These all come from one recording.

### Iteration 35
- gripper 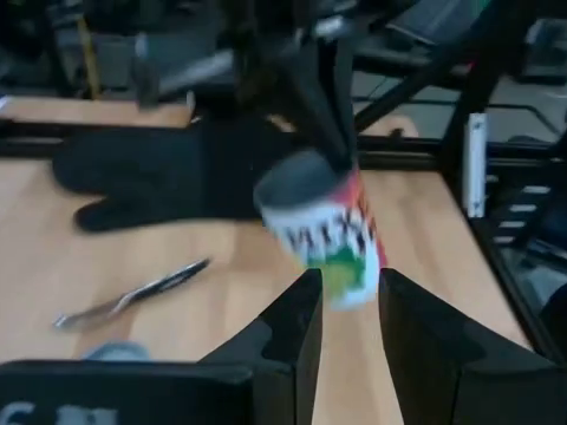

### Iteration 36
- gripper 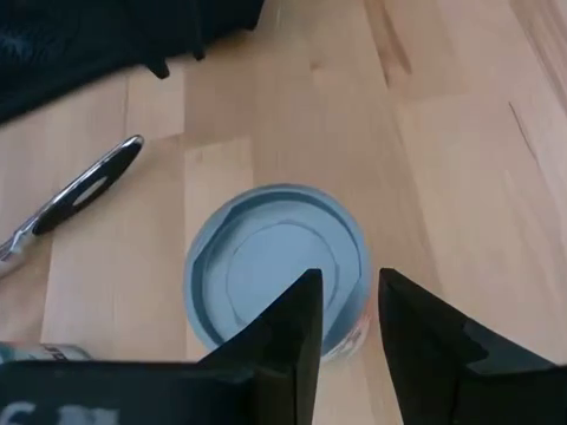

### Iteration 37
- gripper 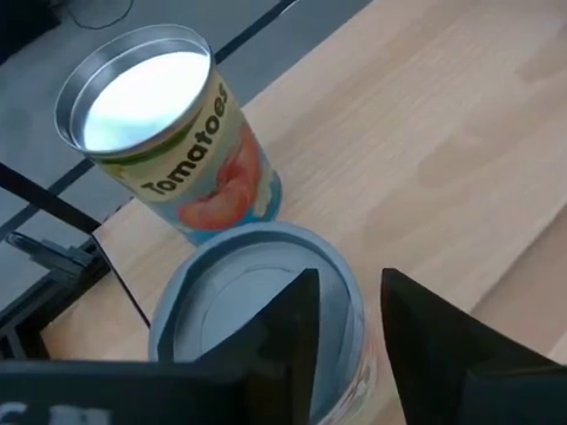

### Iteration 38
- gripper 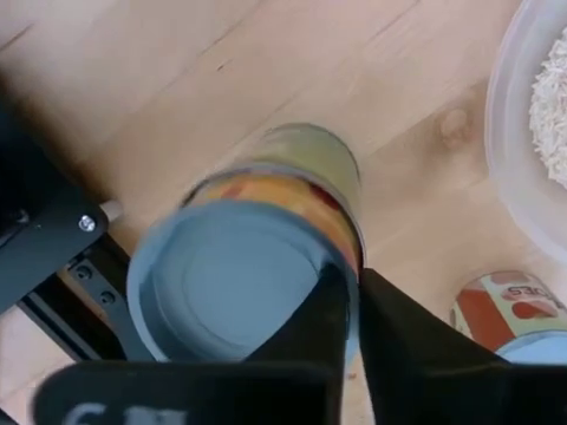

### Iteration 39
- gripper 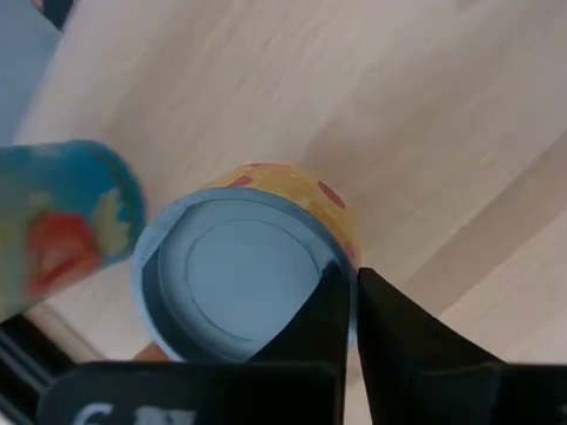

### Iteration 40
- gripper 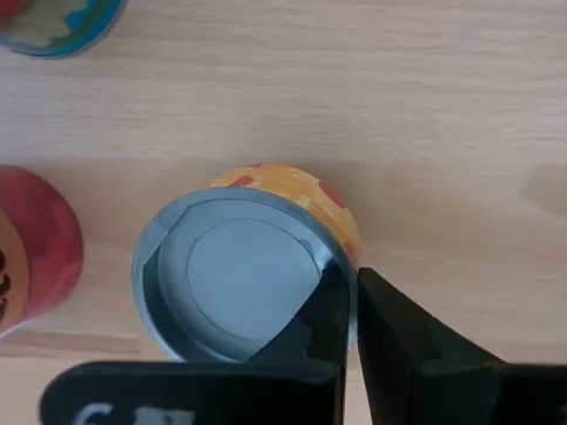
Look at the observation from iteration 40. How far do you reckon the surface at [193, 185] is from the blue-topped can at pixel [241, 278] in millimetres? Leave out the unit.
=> 49
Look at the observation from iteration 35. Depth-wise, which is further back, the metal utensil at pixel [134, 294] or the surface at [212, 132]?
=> surface at [212, 132]
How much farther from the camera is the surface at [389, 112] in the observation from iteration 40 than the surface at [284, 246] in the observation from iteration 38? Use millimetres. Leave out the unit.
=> 25
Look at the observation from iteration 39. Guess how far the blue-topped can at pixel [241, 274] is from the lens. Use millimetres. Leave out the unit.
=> 118
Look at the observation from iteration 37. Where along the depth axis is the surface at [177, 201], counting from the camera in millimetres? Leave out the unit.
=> 174
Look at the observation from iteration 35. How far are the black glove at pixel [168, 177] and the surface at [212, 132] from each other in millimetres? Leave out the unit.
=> 90
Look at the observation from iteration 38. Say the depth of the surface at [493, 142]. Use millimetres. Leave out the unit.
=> 186
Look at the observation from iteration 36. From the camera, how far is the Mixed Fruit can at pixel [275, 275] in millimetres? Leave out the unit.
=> 135
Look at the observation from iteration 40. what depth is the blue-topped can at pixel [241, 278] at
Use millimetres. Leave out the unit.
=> 115
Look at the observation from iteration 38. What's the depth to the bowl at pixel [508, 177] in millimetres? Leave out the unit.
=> 188
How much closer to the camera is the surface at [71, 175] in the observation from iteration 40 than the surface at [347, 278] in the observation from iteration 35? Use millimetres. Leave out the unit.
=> 80
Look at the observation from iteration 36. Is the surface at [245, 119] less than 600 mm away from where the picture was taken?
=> Yep.
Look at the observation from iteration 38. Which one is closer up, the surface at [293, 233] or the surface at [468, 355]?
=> surface at [468, 355]
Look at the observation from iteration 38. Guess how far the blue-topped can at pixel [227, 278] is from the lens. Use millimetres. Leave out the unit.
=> 118
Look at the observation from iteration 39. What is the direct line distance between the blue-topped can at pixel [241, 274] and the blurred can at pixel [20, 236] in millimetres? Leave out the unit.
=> 78
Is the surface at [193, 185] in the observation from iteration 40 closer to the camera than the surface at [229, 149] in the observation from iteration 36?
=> Yep.
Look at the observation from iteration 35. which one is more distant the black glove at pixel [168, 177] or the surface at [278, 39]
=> black glove at pixel [168, 177]
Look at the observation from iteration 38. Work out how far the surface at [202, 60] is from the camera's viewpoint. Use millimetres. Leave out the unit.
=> 202
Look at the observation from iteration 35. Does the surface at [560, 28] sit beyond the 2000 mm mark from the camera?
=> Yep.
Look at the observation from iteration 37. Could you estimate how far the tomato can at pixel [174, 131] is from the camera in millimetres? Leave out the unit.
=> 142
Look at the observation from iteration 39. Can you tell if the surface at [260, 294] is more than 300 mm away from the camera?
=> Nope.
